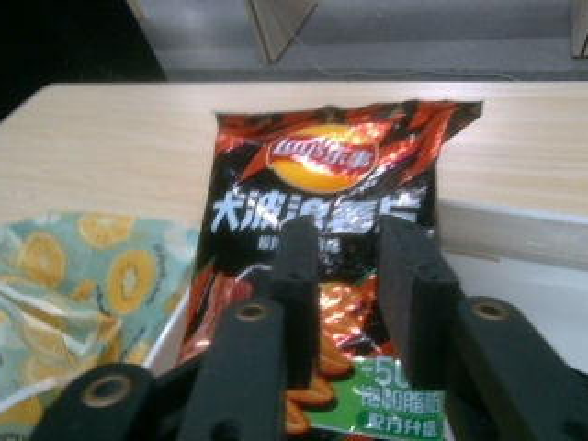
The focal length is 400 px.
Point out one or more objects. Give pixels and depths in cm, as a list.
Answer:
- fabric bag (50, 267): 32.9 cm
- white tray (566, 241): 23.1 cm

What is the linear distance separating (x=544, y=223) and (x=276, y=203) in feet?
0.523

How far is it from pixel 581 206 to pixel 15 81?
4.556 ft

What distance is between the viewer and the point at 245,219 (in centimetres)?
21.2

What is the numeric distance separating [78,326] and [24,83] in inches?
47.57

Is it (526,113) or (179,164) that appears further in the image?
(179,164)

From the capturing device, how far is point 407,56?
144.0 cm

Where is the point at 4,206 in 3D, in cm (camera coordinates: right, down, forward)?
(-31.3, -1.5, 44.3)

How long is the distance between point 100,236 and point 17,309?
0.265 ft

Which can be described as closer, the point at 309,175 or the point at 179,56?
the point at 309,175

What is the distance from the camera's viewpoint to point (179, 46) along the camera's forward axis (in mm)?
1971

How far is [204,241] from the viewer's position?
0.222 metres

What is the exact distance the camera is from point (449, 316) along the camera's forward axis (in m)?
0.072

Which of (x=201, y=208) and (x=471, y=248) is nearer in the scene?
(x=471, y=248)

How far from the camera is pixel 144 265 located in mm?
295

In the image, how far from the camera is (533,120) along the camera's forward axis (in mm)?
323

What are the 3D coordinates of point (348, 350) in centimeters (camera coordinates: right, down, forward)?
(2.4, 5.7, 17.4)

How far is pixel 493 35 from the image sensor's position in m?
1.388
